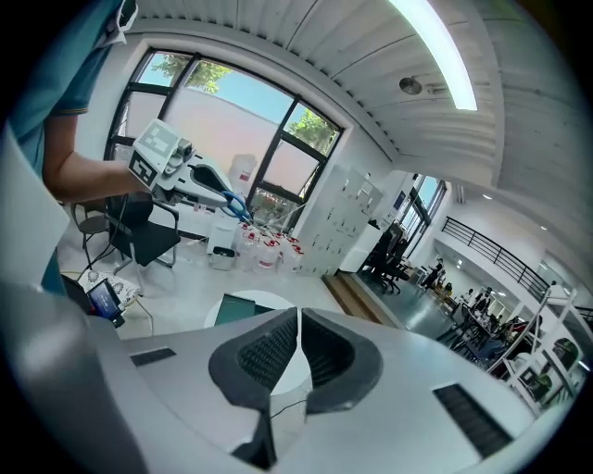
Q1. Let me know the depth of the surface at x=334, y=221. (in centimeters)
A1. I'd say 224.4 cm.

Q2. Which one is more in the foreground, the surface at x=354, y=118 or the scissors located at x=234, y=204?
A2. The scissors located at x=234, y=204 is in front.

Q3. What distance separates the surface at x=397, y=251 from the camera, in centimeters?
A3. It's about 329.4 cm away.

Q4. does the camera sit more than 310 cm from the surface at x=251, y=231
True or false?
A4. false

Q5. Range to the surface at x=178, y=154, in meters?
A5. Depth: 0.166 m.

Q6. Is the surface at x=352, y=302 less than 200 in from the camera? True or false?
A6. true

